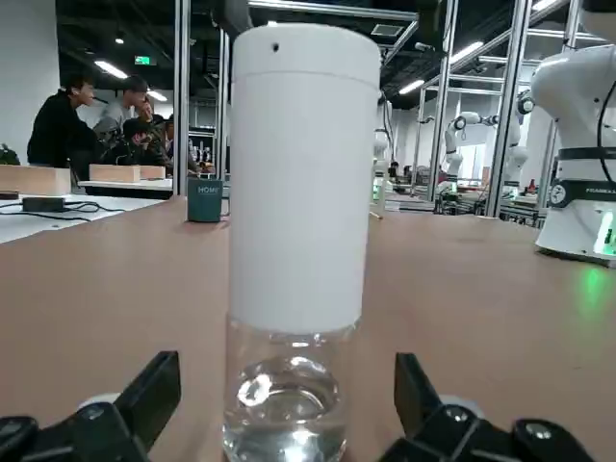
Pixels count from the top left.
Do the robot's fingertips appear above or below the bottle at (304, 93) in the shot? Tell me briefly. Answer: The robot's fingertips appear below the bottle at (304, 93) in the shot.
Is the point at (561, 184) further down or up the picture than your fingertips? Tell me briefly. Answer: The point at (561, 184) is further up in the picture.
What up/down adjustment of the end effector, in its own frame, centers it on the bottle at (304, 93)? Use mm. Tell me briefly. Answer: Approximately 103 mm up.
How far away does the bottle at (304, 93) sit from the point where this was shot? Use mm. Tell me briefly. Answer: Roughly 130 mm from the viewpoint.
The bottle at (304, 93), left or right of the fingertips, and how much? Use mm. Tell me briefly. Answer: Should be 7 mm right.
